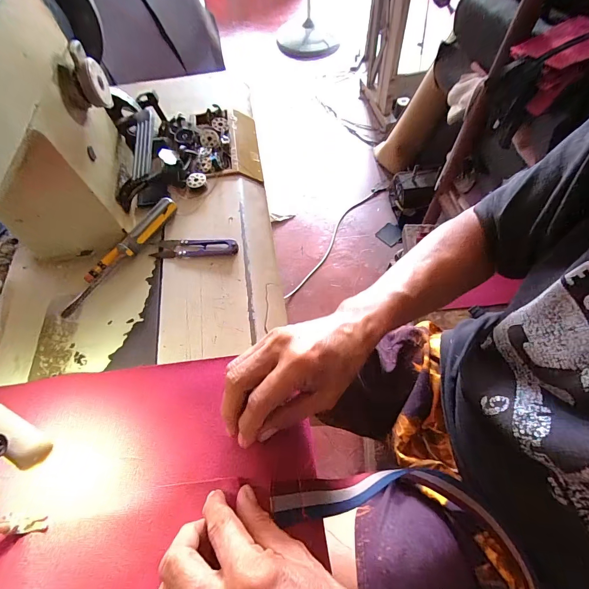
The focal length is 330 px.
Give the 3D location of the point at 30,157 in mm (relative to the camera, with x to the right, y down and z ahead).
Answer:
(-229, -119, 282)

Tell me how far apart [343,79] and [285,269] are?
1.384 metres

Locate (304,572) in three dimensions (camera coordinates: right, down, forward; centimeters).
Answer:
(0.6, 15.8, 18.5)

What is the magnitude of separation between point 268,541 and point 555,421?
0.738ft

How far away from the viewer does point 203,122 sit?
487mm

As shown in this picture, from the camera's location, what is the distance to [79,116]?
1.080ft

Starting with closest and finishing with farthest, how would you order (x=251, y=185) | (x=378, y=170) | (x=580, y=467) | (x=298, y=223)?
(x=580, y=467), (x=251, y=185), (x=298, y=223), (x=378, y=170)

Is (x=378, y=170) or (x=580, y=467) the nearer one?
(x=580, y=467)

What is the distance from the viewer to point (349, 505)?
0.283 metres

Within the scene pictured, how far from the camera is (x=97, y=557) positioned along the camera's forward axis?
234 mm

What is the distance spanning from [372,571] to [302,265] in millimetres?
1039

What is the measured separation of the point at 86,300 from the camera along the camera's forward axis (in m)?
0.349

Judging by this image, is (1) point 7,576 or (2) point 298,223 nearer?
(1) point 7,576

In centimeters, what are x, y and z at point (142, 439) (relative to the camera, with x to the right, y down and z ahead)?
(-12.8, 12.2, 27.5)

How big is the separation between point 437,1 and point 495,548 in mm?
1876

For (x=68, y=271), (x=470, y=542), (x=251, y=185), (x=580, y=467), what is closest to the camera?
(x=580, y=467)

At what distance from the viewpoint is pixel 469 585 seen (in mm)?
305

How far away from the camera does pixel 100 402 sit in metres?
0.291

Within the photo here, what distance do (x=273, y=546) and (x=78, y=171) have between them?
1.160 ft

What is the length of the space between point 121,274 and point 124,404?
14.6 cm

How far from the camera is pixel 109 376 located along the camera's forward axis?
303 mm

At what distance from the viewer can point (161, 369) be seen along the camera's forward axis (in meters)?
0.305

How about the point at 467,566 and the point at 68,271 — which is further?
the point at 68,271
